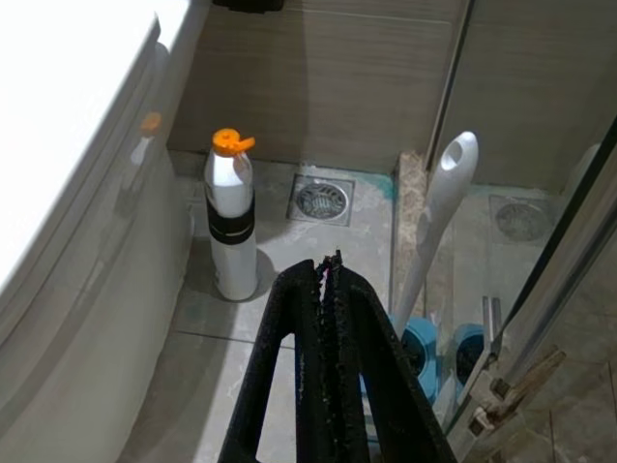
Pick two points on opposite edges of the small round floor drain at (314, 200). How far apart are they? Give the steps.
Real span ~ 8.0 cm
Edge pixels: (295, 200), (346, 200)
Apparent span = 346 - 295 = 51 px
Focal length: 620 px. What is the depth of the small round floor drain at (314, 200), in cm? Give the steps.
Distance from the camera = focal length * real span / apparent span = 620 * 8.0 / 51 = 97.3 cm
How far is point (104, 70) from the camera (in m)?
0.468
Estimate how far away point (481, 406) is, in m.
0.474
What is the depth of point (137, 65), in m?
0.477
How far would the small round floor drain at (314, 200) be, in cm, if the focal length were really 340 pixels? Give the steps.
Distance from the camera = focal length * real span / apparent span = 340 * 8.0 / 51 = 53.3 cm
